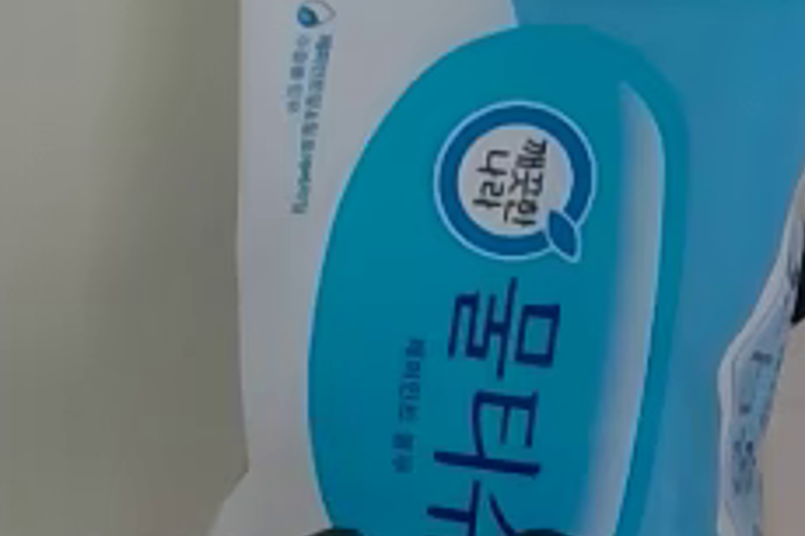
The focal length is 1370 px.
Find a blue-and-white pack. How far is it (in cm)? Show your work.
Pixel: (516, 278)
Opposite edges: (238, 290), (786, 329)
Size in pixels = √((786 - 238)² + (329 - 290)²) = 549 px
Physical size ≈ 7.1 cm
Depth = focal length × physical size / size in pixels = 1370 × 7.1 / 549 = 17.7 cm
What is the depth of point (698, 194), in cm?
16.9
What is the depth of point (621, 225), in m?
0.168
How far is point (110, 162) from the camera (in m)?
0.225
